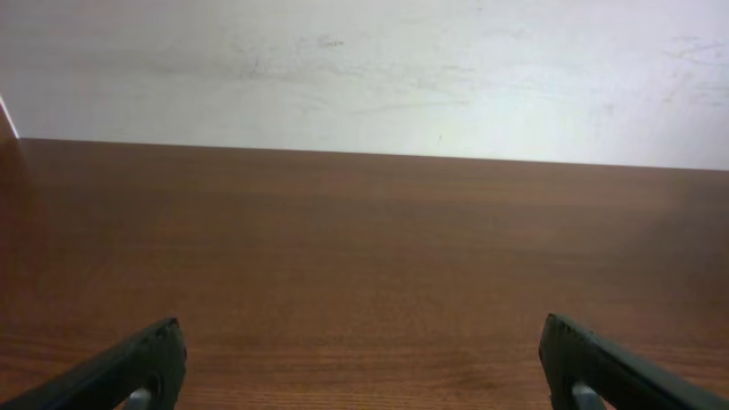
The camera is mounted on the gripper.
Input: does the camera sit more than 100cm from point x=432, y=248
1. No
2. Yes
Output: 1. No
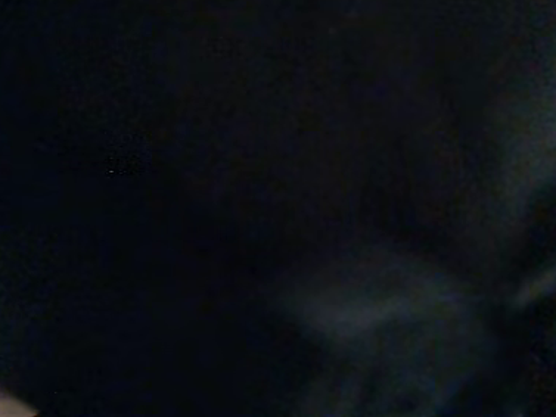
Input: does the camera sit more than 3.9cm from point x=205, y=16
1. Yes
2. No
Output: 1. Yes
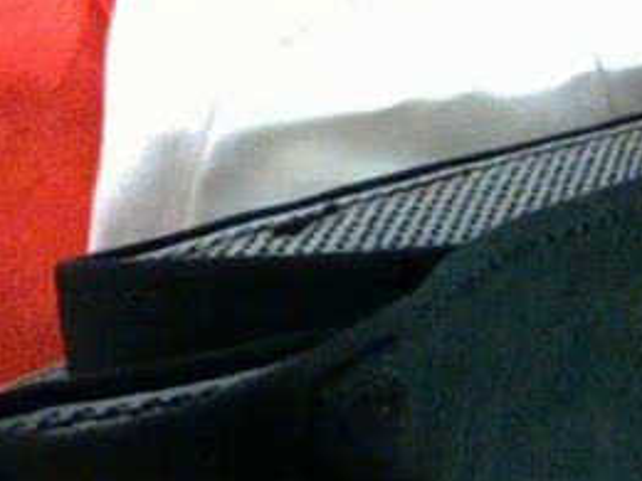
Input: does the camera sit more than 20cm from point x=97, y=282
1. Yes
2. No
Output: 2. No
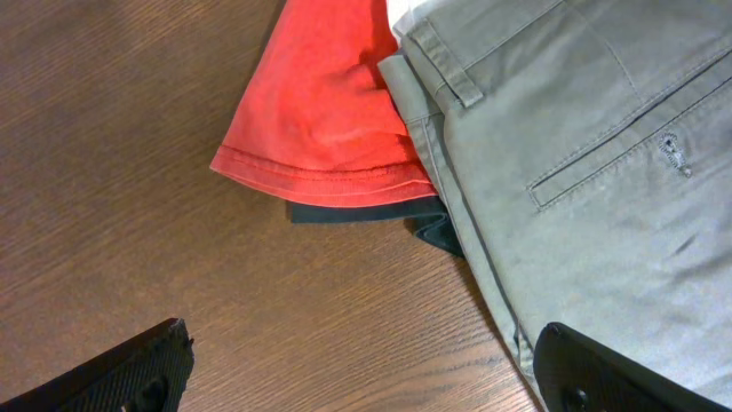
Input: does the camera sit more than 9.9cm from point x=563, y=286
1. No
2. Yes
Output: 2. Yes
